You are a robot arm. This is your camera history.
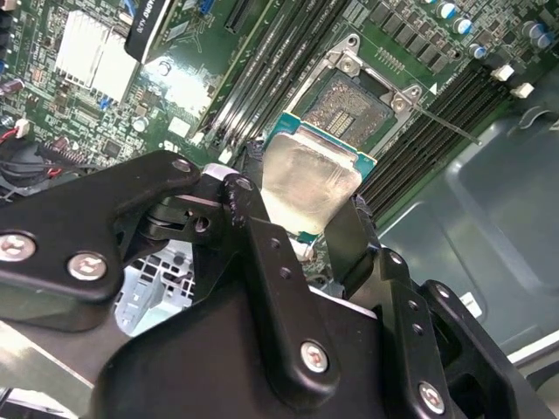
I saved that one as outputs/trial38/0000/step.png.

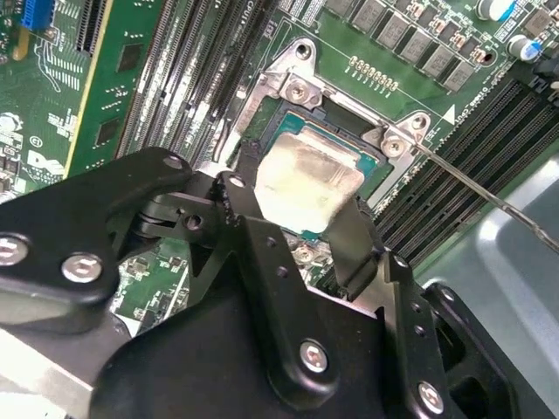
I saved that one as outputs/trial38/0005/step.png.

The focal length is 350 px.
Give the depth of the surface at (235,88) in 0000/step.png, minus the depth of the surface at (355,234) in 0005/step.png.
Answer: 96 millimeters.
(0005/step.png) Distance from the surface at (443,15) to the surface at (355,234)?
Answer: Roughly 84 millimeters.
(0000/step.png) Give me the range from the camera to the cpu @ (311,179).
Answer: Roughly 144 millimeters.
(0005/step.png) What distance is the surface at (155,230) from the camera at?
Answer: Roughly 97 millimeters.
